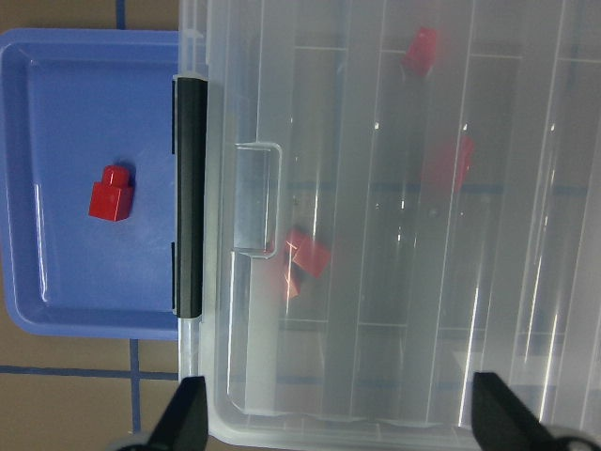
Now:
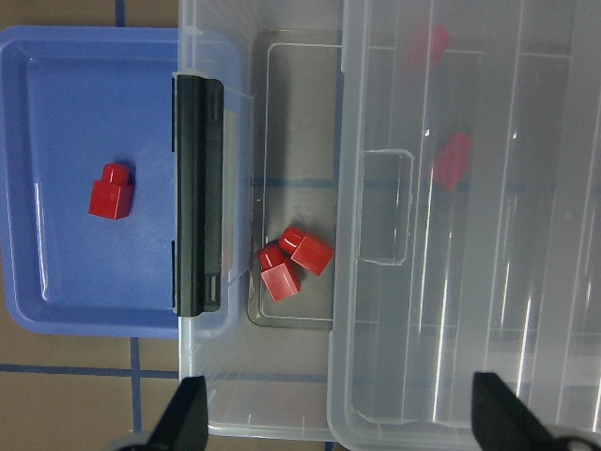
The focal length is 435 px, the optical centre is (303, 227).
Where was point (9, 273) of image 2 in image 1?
[9, 275]
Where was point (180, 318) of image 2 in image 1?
[180, 320]
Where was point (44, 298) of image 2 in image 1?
[44, 299]
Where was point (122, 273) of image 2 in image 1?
[122, 275]
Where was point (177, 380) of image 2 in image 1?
[176, 381]
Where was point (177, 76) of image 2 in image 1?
[177, 79]
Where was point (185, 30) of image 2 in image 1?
[185, 33]
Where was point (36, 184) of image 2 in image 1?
[36, 185]
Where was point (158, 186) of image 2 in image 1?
[158, 188]
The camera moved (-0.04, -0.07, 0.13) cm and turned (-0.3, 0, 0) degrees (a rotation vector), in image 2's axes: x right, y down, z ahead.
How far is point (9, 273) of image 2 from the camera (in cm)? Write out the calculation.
Match in image 1: (9, 275)
Lens distortion: small
Corrected for the turn = (9, 275) rotated by (0.3, 0, 0) degrees = (9, 273)
Parallax in x = 9 - 9 = 0 px, too small to triangulate
Estimated depth: about 48.0 cm
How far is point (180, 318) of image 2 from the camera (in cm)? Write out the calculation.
Match in image 1: (180, 320)
Lens distortion: small
Corrected for the turn = (180, 320) rotated by (0.3, 0, 0) degrees = (180, 318)
Parallax in x = 180 - 180 = 0 px, too small to triangulate
Estimated depth: about 33.3 cm
